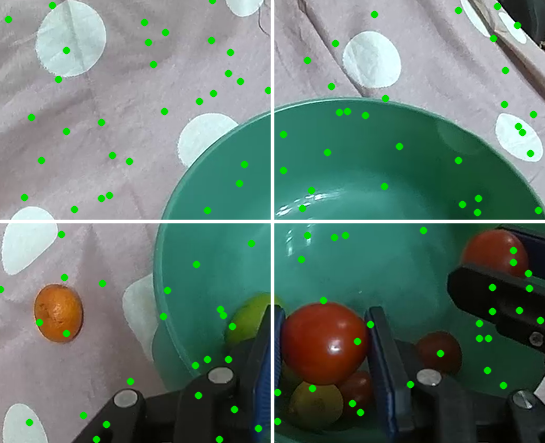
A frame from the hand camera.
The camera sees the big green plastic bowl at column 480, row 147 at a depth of 16.3 cm.
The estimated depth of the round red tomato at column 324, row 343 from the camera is 9.3 cm.
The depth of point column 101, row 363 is 18.0 cm.
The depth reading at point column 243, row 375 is 7.7 cm.
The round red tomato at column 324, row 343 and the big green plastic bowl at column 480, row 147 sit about 15.6 cm from each other.
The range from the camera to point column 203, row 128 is 30.4 cm.
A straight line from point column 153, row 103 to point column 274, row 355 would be 27.4 cm long.
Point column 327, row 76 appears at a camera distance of 31.4 cm.
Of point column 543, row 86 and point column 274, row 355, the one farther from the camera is point column 543, row 86.
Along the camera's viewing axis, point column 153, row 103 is 28.3 cm out.
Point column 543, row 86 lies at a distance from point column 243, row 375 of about 45.4 cm.
